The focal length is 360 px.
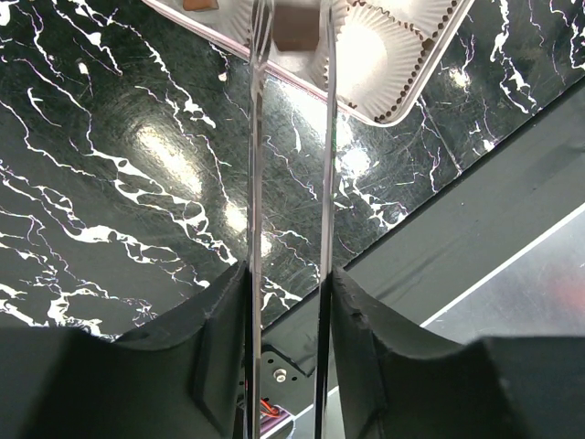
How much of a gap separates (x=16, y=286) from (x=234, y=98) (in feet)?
0.758

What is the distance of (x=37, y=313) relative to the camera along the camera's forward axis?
0.298 meters

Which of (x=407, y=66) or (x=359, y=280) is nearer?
(x=407, y=66)

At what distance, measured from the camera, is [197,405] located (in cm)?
6.6

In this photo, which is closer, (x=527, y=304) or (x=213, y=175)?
(x=213, y=175)

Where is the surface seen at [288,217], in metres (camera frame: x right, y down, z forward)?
(-0.005, -0.005, 0.309)

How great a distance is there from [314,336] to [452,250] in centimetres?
16.6

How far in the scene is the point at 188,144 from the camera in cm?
26.6

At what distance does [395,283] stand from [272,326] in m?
0.131

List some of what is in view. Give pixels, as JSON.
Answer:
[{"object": "brown chocolate", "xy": [295, 26]}]

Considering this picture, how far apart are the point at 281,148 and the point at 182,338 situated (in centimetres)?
23.0

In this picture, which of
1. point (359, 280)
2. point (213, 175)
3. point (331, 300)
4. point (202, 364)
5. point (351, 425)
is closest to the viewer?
point (202, 364)

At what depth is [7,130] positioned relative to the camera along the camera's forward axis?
0.237m

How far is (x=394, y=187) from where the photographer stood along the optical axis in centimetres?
31.8

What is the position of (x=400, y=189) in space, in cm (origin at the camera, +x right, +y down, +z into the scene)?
(9.6, -3.0, 32.1)

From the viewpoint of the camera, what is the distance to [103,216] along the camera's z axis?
27.5 cm

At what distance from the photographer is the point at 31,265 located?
280 millimetres

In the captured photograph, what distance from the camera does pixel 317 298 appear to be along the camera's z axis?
1.179 ft
